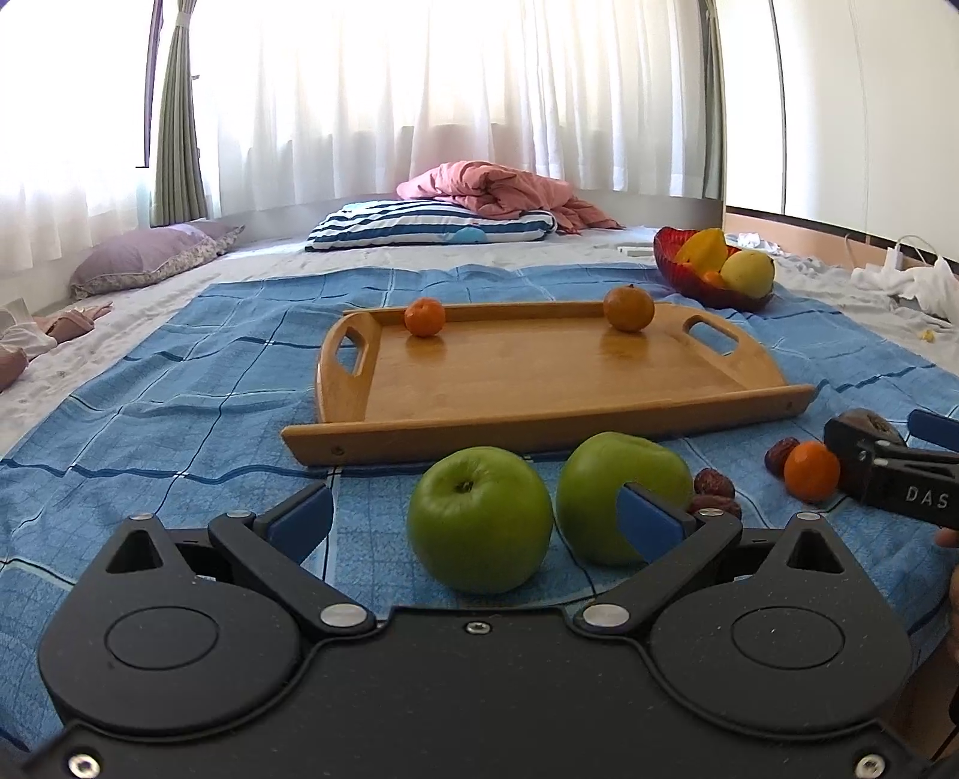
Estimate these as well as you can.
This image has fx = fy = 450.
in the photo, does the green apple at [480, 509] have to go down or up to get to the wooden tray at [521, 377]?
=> up
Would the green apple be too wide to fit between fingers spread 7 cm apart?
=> no
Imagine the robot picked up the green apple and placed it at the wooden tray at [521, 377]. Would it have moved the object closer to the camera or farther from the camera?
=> farther
